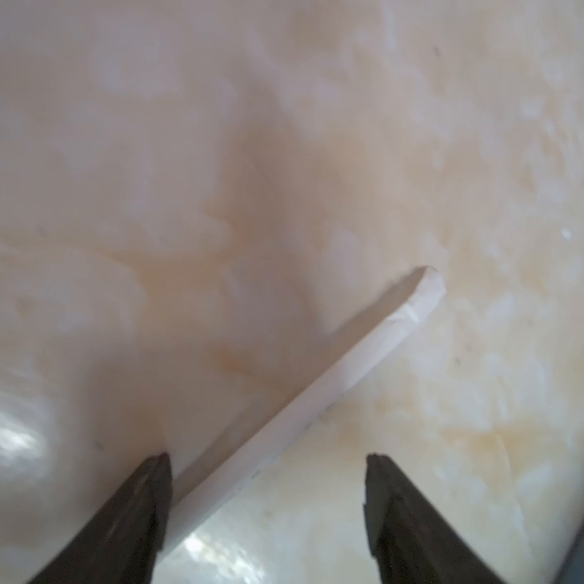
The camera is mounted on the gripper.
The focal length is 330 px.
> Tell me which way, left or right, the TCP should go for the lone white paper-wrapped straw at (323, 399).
right
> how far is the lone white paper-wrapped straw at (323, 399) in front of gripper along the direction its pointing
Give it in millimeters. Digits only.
22
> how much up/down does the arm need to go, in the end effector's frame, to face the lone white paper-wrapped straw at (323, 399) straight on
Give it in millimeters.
up by 6
